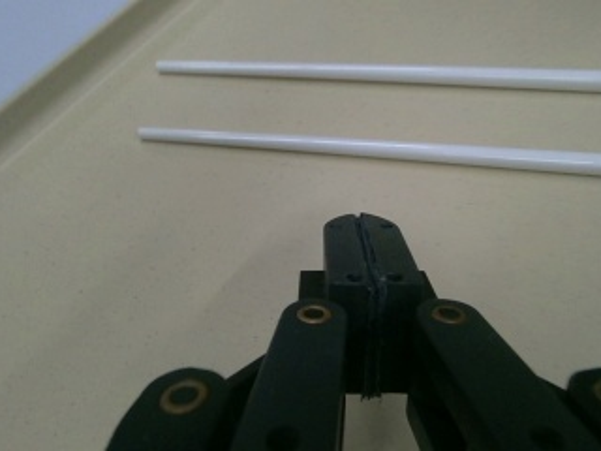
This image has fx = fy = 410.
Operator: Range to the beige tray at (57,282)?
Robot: 13.1 cm
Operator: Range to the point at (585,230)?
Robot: 12.5 cm
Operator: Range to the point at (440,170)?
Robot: 13.7 cm
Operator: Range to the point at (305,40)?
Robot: 16.5 cm
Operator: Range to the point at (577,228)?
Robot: 12.5 cm
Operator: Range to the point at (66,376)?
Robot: 11.9 cm
